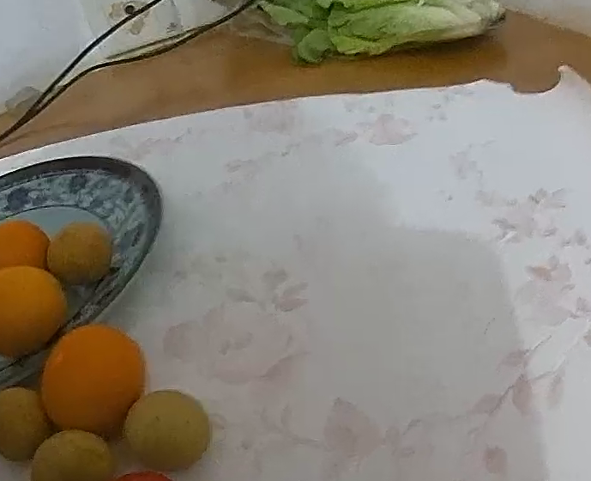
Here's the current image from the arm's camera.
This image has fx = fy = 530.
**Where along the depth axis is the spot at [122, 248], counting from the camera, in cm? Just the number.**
21.6

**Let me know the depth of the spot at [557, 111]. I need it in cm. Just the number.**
29.1

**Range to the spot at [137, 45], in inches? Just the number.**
20.2

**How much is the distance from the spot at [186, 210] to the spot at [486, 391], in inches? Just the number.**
6.2

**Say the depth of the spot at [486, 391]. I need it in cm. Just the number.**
15.0

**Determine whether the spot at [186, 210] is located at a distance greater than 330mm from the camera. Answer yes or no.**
No

